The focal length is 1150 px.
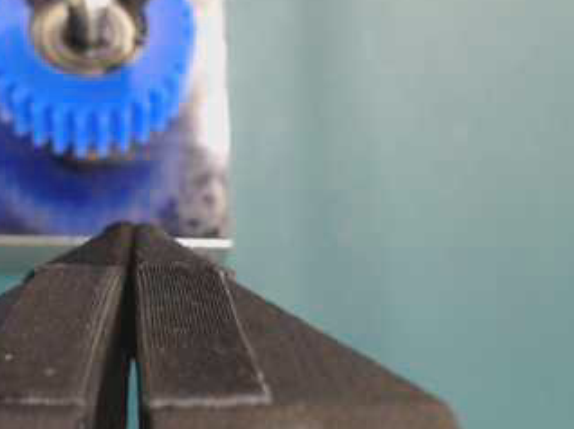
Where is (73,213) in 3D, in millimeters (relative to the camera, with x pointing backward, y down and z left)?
(-341, 0, 64)

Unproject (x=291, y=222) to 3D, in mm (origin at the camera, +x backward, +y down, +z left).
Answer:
(-376, 3, -1)

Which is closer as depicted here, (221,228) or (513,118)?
(221,228)

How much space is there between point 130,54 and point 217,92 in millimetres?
53

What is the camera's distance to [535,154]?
0.40 m

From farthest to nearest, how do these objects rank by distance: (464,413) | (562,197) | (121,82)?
(562,197) > (464,413) > (121,82)

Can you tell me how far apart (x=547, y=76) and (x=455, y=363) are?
11.7 centimetres

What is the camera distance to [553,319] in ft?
1.23

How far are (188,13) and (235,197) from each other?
0.231 feet

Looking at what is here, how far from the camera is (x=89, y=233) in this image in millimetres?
338

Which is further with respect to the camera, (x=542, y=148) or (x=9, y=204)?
(x=542, y=148)

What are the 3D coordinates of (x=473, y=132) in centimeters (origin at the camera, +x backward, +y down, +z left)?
(-40.3, -2.8, -6.4)

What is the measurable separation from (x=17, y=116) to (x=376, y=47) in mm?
148

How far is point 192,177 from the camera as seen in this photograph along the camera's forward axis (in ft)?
1.16

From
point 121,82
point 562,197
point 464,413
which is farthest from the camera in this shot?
point 562,197

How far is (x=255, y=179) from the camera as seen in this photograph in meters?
0.38

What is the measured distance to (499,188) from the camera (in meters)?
0.39

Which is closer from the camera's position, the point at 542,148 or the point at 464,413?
the point at 464,413

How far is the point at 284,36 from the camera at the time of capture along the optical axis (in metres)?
0.41

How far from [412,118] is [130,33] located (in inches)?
4.65

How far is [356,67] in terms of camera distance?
0.41 meters

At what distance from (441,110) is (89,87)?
141 millimetres

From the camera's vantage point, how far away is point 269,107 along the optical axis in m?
0.40
